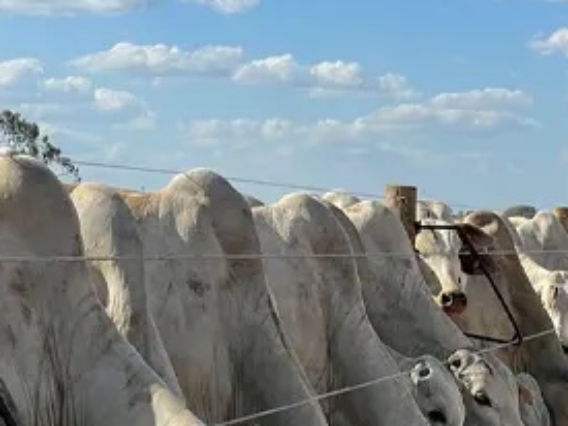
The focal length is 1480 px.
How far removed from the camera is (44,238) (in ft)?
21.5

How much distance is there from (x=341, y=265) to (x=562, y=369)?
9.99 ft

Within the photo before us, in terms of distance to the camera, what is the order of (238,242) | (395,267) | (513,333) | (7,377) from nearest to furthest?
(7,377) < (238,242) < (395,267) < (513,333)

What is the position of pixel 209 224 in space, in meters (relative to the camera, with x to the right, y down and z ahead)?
(-0.40, 0.06, 8.03)

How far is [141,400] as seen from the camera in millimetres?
6149

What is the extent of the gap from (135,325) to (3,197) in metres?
0.93

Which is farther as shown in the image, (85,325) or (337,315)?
(337,315)

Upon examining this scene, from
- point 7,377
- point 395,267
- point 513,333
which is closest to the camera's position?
point 7,377

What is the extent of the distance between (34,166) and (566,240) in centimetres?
1044

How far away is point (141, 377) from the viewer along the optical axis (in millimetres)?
6268

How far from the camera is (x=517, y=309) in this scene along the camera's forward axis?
40.8ft

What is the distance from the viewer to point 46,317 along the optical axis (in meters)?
6.43

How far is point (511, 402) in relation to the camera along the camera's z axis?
922cm

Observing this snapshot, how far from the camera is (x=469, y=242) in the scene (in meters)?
12.5

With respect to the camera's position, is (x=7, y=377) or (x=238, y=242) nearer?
(x=7, y=377)

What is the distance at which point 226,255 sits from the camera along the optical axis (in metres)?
7.83

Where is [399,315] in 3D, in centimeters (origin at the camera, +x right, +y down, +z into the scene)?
(82, 72, 1042)

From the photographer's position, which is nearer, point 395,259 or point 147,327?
point 147,327

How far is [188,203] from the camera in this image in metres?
8.06

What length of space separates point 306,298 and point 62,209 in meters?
2.74

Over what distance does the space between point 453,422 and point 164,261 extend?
6.66ft

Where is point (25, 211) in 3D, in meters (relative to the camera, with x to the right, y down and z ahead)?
(-1.12, 0.00, 6.56)

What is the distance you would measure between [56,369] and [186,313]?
137 cm
